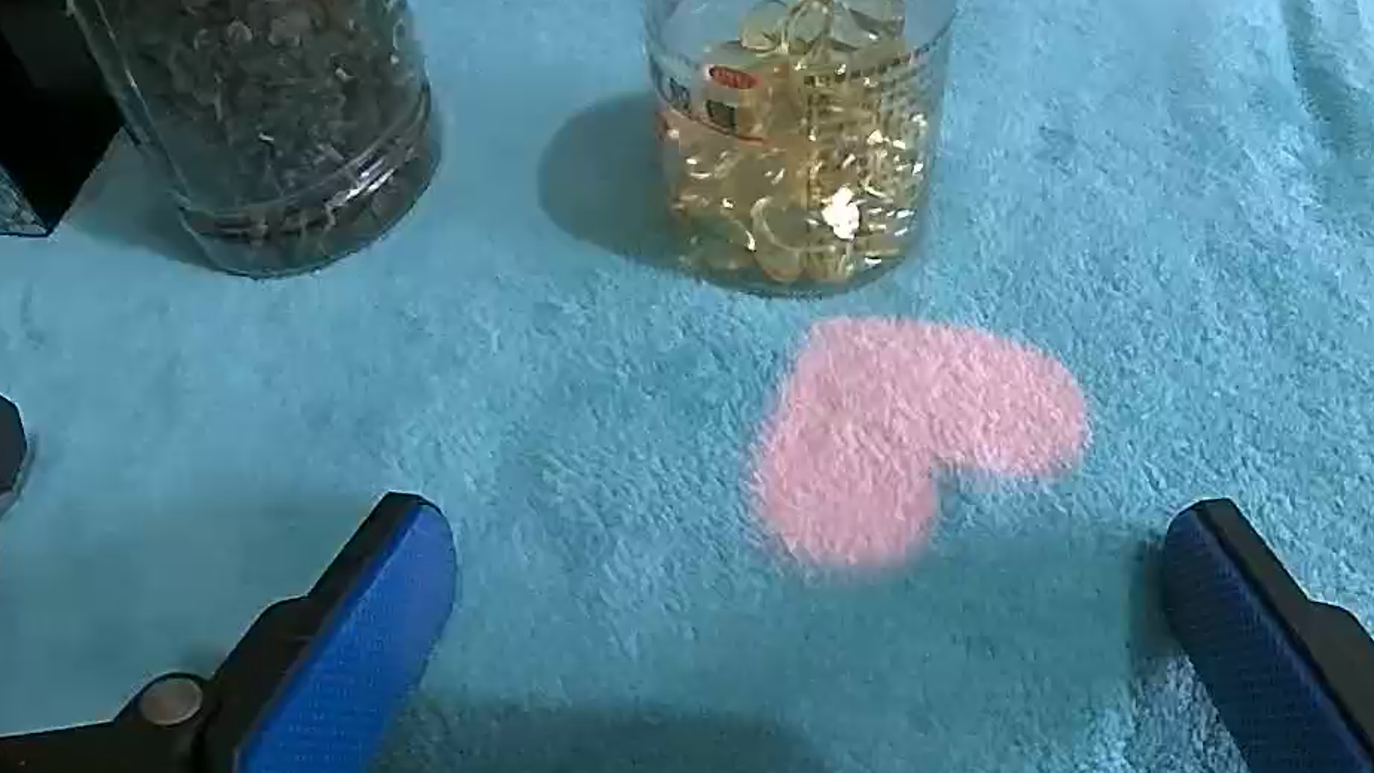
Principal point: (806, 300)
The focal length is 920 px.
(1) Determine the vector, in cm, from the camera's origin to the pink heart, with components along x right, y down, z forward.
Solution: (1.4, 2.6, 12.3)
